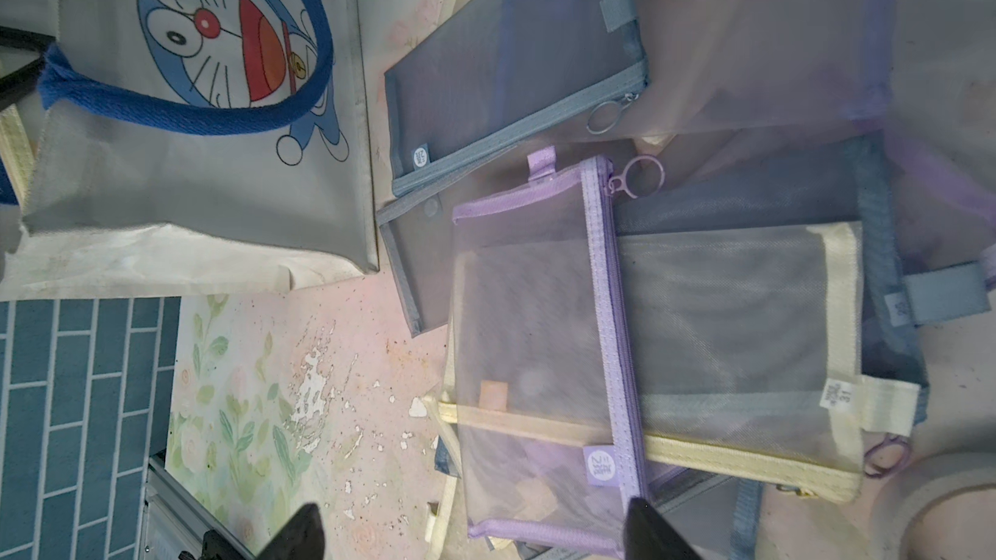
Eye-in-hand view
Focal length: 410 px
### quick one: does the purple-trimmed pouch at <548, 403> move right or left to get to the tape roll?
right

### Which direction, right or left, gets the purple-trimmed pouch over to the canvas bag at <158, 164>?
left

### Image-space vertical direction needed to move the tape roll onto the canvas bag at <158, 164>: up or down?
up

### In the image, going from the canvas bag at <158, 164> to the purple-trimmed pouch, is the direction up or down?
down

